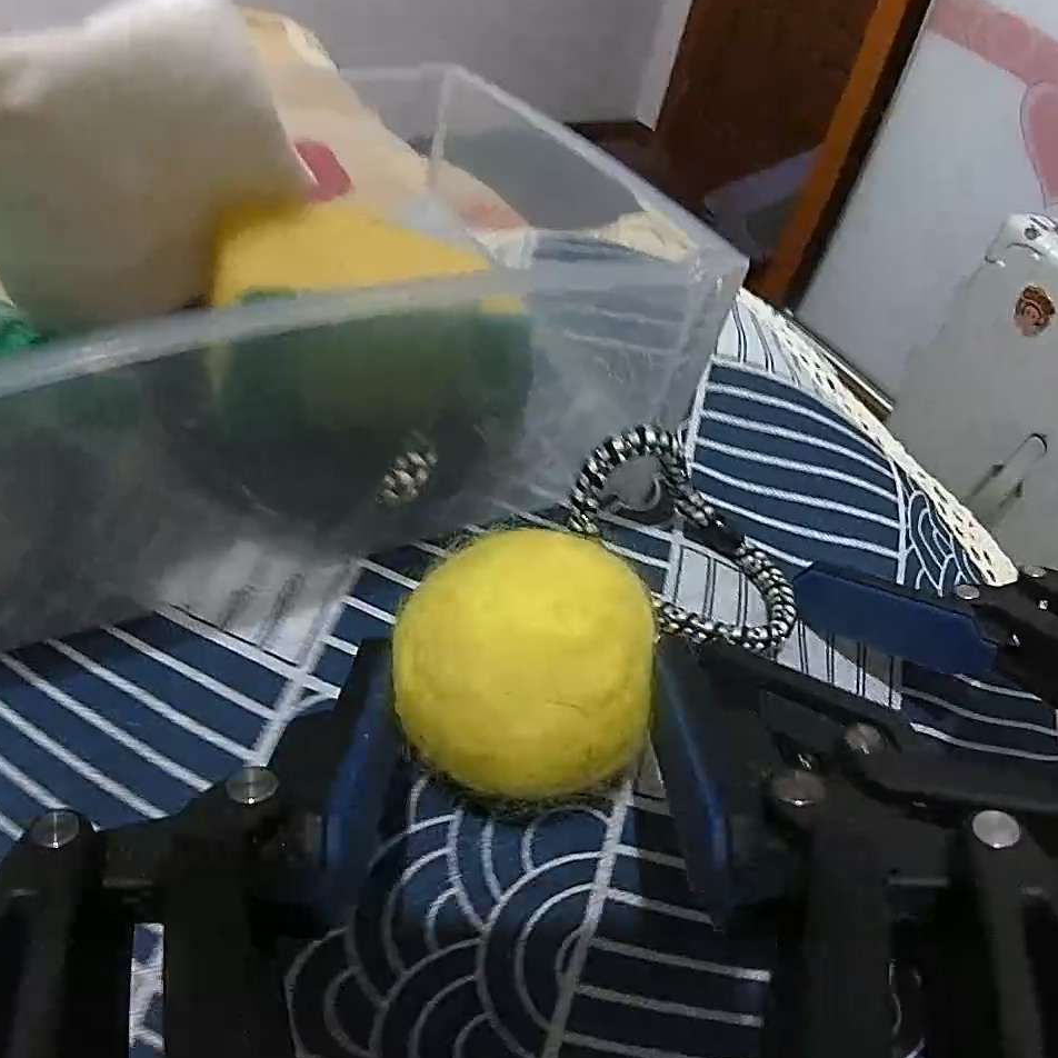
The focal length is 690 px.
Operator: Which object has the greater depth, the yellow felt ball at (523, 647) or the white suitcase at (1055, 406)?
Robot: The white suitcase is the more distant one.
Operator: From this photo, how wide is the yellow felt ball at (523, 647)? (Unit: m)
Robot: The yellow felt ball at (523, 647): about 0.043 meters.
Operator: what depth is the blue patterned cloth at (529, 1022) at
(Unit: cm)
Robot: Close to 9.6 centimeters.
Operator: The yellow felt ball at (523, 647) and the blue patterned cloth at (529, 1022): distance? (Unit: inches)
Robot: Looks like 2.9 inches.
